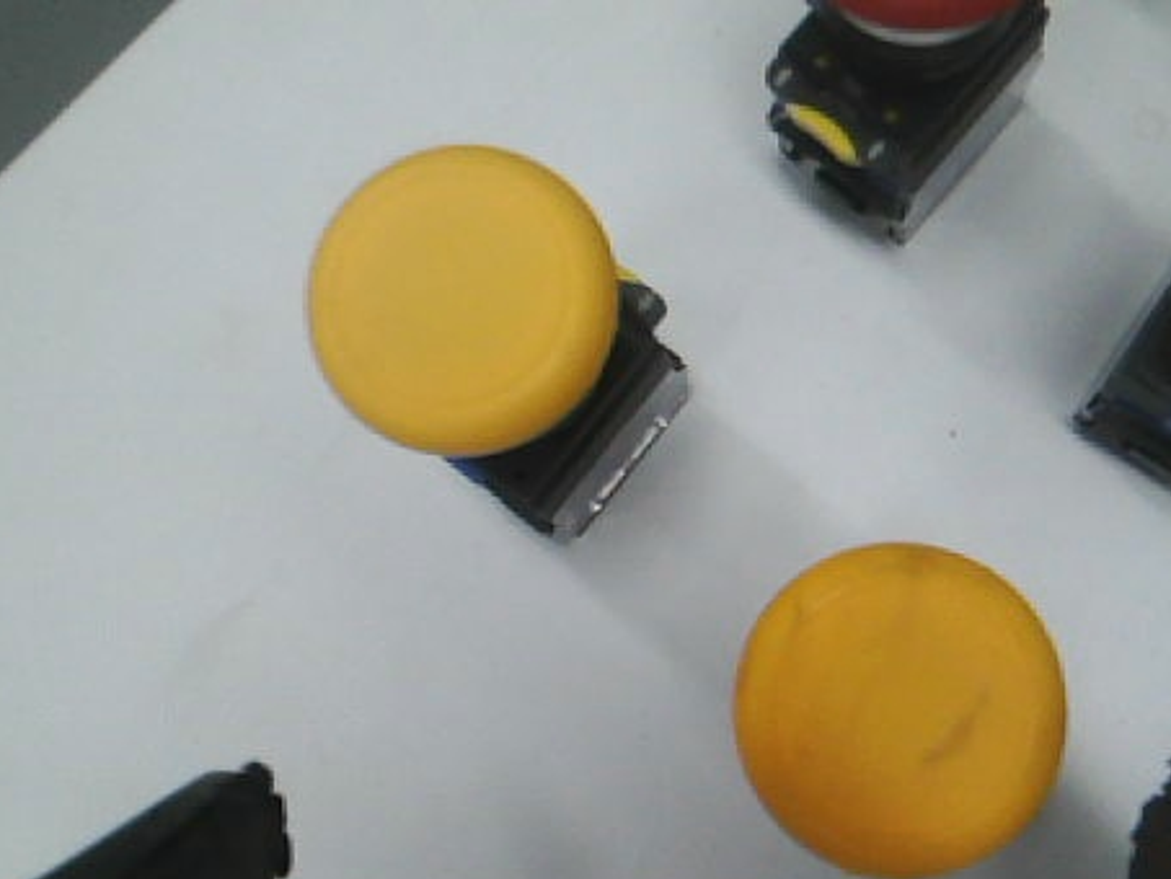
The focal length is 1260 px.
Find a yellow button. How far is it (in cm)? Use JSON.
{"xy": [903, 691], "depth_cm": 14.4}
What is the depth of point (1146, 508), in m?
0.217
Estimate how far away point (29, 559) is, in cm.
23.2
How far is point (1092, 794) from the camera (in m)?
0.213
